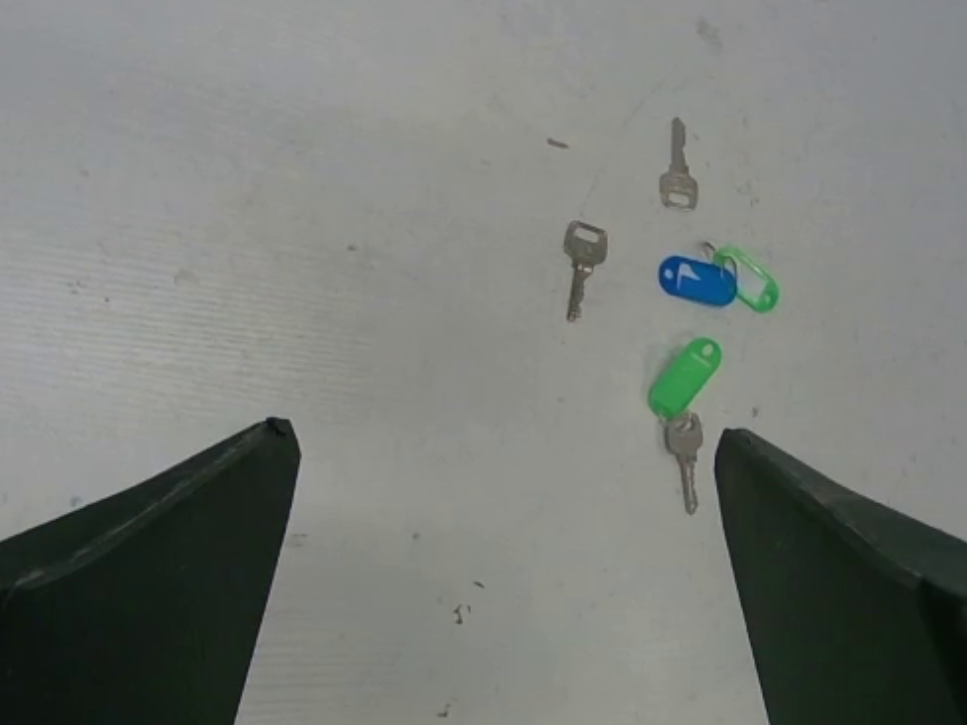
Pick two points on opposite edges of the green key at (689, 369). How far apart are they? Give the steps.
True size ~ 4.9 cm
Edges: (656, 414), (712, 340)
Apparent size = sqrt((712 - 656)**2 + (414 - 340)**2) = 93 px
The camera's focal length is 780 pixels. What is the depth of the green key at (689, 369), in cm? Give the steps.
Depth = focal length * true size / apparent size = 780 * 4.9 / 93 = 41.1 cm
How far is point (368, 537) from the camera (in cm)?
34.7
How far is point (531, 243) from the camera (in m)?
0.395
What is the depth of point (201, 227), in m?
0.329
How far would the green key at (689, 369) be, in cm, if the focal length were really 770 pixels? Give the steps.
Depth = focal length * true size / apparent size = 770 * 4.9 / 93 = 40.6 cm
